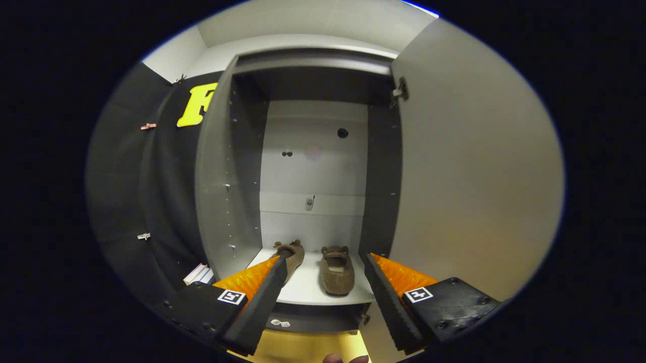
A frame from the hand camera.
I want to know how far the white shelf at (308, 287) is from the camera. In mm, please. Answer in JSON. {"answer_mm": 321}
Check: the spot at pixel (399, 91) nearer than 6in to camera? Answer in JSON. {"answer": false}
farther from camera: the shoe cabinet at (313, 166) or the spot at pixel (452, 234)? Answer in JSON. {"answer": "shoe cabinet at (313, 166)"}
